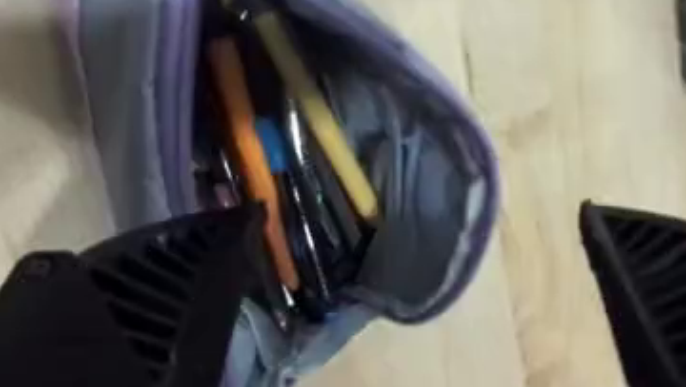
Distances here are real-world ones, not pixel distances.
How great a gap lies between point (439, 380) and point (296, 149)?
0.549 feet

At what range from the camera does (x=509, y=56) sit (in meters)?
0.342

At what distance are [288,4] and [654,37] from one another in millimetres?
240

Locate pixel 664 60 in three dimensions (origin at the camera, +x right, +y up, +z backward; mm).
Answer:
(183, 76, -378)

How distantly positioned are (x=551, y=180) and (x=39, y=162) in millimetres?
246

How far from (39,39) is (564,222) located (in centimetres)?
27.1

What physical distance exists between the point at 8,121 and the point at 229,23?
0.305ft

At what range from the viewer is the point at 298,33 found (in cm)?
26.1

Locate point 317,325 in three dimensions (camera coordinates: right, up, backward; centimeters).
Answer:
(-1.1, -5.8, -31.3)

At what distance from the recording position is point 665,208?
0.405 metres

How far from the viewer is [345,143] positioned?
27.9 cm

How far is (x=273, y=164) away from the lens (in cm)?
27.9

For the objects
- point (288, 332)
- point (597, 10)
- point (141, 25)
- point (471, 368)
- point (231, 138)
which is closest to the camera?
point (141, 25)

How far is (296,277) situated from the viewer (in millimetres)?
301

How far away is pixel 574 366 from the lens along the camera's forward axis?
0.408 metres

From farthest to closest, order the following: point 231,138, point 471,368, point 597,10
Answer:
point 471,368 > point 597,10 > point 231,138

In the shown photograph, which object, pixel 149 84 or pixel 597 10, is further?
pixel 597 10

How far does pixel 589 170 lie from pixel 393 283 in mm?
157

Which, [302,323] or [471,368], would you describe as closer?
[302,323]

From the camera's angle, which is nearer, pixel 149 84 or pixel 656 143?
pixel 149 84

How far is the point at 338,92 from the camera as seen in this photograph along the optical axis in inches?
10.80

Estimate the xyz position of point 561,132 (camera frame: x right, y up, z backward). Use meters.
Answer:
(0.117, 0.033, -0.365)

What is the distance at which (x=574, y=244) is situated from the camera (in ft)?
1.267
